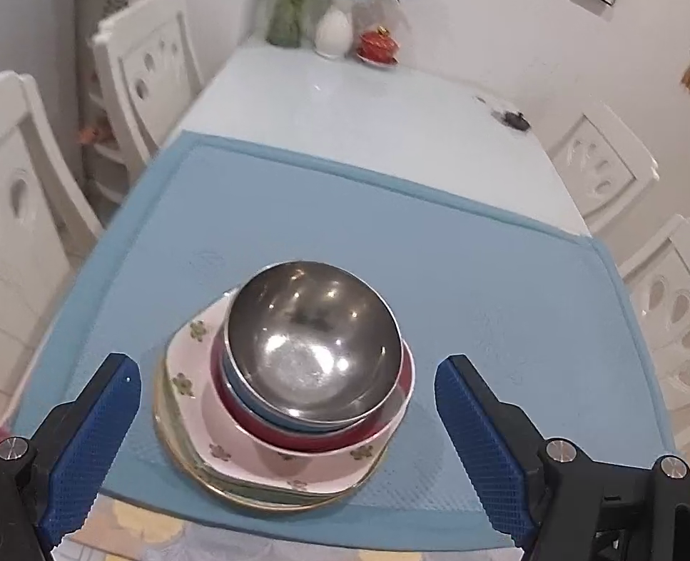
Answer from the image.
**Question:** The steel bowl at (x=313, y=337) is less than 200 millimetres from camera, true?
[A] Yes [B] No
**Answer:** [B] No

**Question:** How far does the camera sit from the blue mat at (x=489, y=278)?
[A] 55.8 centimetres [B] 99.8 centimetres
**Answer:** [A] 55.8 centimetres

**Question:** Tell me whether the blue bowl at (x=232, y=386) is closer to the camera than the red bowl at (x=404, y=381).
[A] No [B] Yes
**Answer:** [B] Yes

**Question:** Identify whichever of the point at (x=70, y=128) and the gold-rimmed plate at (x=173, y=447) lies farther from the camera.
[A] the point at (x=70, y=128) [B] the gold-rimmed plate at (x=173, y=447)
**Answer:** [A] the point at (x=70, y=128)

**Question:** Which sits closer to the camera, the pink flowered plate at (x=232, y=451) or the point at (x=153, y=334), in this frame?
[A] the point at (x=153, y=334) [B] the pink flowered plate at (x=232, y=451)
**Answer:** [B] the pink flowered plate at (x=232, y=451)

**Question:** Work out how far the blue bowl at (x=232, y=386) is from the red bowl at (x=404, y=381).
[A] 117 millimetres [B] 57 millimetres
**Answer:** [A] 117 millimetres

